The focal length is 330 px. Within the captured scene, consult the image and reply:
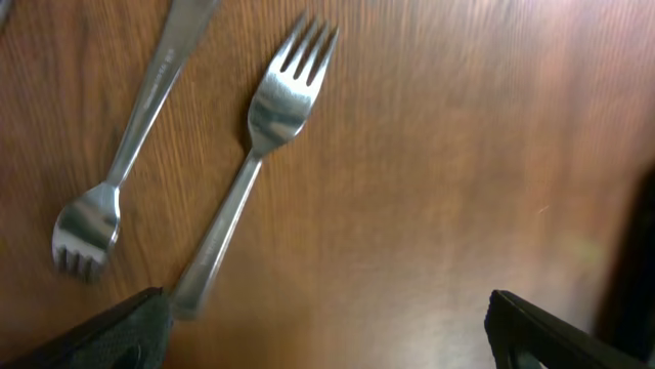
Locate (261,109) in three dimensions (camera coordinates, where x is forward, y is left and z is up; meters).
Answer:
(0.165, 0.031, 0.037)

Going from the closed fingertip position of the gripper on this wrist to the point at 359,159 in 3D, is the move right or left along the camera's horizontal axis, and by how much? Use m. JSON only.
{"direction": "right", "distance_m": 0.020}

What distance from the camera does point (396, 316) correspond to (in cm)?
22.4

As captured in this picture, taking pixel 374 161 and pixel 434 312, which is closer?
pixel 374 161

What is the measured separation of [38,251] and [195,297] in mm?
88

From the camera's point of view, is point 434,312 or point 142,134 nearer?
point 142,134

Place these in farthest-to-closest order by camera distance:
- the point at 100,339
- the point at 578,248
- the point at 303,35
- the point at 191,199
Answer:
the point at 578,248 > the point at 191,199 > the point at 303,35 > the point at 100,339

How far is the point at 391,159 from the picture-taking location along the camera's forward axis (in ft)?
0.612

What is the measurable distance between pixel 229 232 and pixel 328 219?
5.7 cm

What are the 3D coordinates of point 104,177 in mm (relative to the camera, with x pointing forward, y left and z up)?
(172, 115, 3)

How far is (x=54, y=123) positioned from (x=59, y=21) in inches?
1.87

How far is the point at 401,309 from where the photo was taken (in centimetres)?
22.2

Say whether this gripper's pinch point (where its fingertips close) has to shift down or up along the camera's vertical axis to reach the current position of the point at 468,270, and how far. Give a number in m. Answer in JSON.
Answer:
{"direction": "down", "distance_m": 0.022}

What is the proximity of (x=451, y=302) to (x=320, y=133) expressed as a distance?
14.7 centimetres

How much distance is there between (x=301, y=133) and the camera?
176mm

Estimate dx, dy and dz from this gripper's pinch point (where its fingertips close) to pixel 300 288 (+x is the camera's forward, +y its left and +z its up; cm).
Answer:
(11.3, 1.5, -3.1)

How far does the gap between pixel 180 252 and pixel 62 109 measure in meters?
0.093

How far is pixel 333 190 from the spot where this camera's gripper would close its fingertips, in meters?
0.099

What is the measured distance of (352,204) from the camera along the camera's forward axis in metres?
0.193

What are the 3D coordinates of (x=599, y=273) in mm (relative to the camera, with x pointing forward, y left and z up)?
(230, -192, -63)

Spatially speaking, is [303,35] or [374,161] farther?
[374,161]

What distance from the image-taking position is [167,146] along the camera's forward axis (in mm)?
170

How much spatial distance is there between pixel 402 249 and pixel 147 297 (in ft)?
0.505

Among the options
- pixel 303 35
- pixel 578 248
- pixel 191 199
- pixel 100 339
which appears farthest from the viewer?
pixel 578 248

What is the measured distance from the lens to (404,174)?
19.0cm

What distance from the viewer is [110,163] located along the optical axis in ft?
0.558

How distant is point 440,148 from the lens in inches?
7.37
